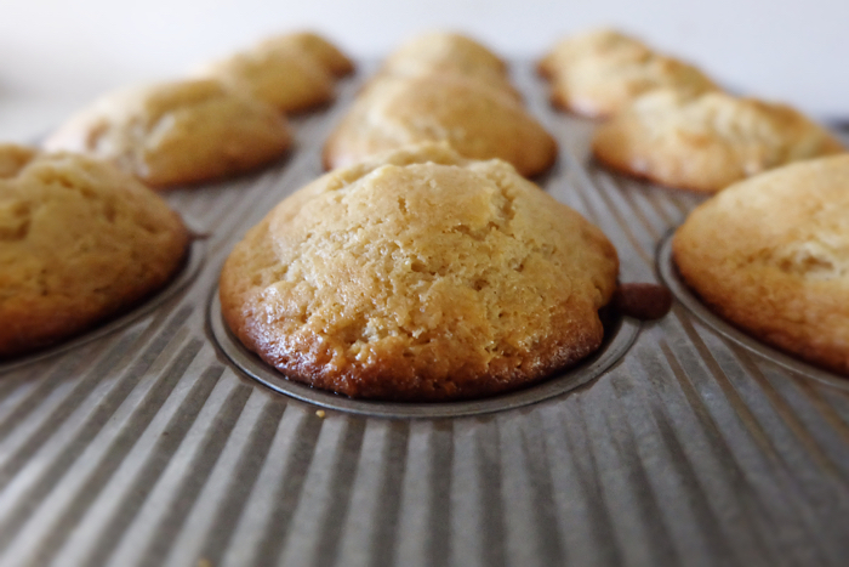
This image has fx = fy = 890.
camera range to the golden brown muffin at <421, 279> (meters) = 0.153
